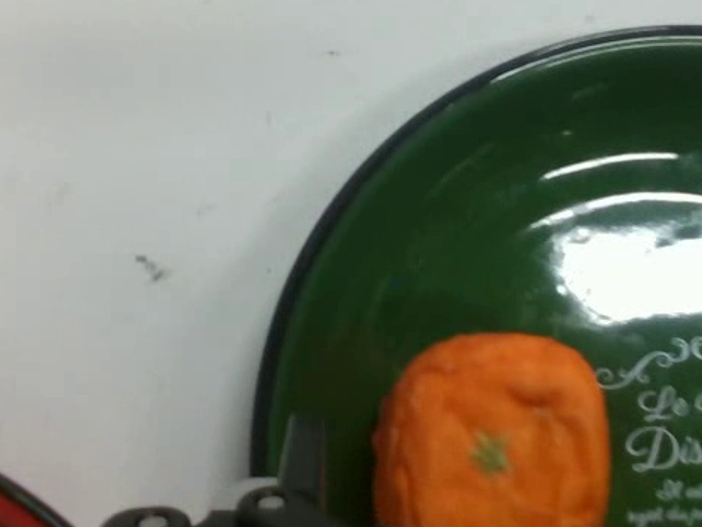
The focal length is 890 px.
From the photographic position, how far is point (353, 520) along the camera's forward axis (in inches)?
9.01

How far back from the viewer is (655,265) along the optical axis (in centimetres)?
25.2

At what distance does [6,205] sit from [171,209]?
4.8 cm

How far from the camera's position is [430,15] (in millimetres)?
280

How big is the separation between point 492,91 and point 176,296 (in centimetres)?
10.6

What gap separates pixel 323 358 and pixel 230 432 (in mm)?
38

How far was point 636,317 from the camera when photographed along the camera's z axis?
0.815 feet

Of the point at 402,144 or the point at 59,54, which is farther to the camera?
the point at 59,54

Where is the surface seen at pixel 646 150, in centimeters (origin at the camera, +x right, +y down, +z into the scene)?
(8.5, -3.3, 25.7)

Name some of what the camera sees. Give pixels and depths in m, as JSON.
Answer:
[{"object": "orange", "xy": [493, 452], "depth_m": 0.197}]

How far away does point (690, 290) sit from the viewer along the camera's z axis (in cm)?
25.0

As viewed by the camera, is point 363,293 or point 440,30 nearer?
point 363,293

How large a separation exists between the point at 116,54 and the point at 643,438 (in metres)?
0.192

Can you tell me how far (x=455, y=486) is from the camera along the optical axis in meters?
0.195

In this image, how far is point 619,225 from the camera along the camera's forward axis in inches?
10.06

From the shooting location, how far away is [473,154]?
249mm

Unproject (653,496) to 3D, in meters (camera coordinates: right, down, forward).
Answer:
(0.080, 0.061, 0.235)
